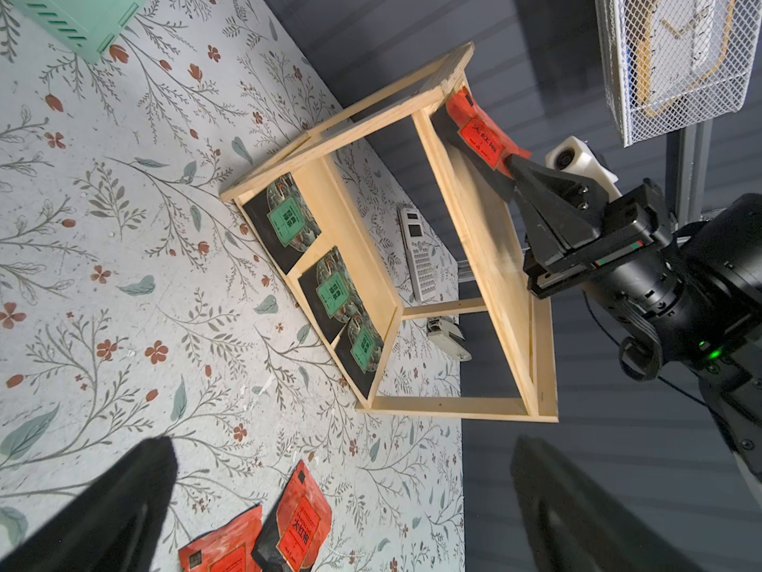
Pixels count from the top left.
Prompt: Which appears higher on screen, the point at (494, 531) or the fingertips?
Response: In the image, the fingertips appear higher than the point at (494, 531).

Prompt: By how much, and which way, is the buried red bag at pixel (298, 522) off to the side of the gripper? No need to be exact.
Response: Should be 4 cm to the left.

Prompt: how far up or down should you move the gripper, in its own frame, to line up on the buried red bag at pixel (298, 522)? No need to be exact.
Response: Target offset 29 cm down.

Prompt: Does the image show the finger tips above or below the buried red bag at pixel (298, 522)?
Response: In the image, the finger tips are above the buried red bag at pixel (298, 522).

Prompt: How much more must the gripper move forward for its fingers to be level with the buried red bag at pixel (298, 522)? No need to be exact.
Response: 14 cm or so.

